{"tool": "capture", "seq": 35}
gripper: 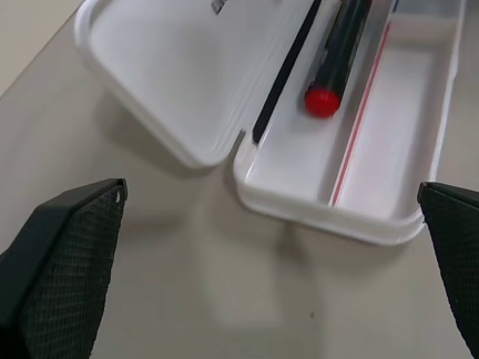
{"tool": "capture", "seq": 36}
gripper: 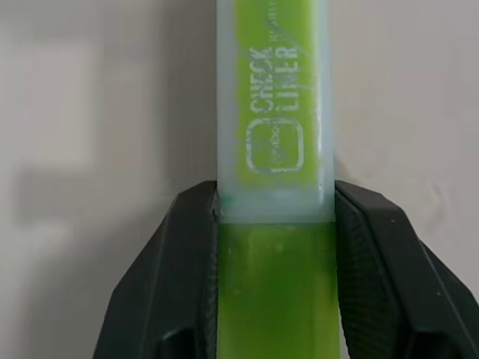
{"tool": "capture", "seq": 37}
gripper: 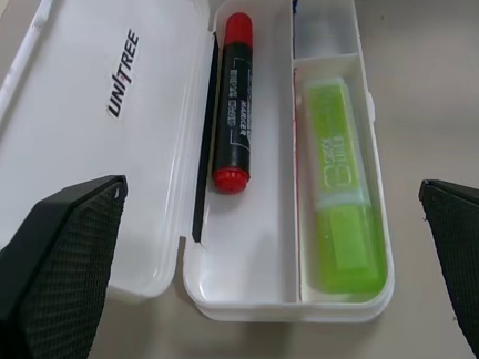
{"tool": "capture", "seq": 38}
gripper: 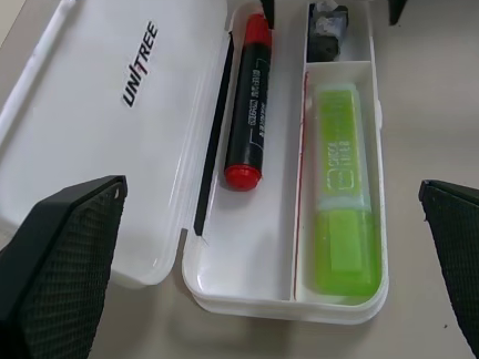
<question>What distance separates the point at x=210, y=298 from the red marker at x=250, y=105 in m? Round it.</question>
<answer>0.11</answer>
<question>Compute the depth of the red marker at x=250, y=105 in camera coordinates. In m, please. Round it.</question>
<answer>0.24</answer>
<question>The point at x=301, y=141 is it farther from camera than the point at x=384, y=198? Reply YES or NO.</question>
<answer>YES</answer>
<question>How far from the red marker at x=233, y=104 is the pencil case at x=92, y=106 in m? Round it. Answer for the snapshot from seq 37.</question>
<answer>0.08</answer>
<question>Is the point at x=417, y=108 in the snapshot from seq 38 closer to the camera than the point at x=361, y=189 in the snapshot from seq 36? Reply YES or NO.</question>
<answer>NO</answer>
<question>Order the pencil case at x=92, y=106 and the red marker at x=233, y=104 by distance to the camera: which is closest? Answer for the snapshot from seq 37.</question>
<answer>pencil case</answer>
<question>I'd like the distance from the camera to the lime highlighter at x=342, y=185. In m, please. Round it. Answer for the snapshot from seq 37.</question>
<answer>0.20</answer>
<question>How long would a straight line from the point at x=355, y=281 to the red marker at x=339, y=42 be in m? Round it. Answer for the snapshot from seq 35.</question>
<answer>0.14</answer>
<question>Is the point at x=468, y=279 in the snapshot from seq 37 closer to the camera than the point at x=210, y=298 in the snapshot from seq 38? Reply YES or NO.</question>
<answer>YES</answer>
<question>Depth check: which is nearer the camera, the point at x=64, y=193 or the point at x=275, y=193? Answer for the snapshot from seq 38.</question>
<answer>point at x=64, y=193</answer>
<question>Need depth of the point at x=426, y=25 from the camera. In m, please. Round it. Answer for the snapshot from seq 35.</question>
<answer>0.26</answer>
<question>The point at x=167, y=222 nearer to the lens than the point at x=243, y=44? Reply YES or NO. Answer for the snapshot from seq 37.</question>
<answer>YES</answer>
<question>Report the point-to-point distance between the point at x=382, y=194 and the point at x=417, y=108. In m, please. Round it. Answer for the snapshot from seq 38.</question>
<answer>0.07</answer>
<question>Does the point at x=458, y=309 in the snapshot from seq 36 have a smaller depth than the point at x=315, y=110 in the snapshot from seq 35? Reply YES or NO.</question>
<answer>YES</answer>
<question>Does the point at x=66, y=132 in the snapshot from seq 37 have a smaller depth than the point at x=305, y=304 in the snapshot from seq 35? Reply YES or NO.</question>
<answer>YES</answer>
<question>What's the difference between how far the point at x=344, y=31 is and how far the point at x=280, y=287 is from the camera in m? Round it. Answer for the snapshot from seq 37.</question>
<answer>0.06</answer>
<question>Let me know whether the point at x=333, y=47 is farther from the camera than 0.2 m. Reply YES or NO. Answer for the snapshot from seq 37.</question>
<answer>YES</answer>
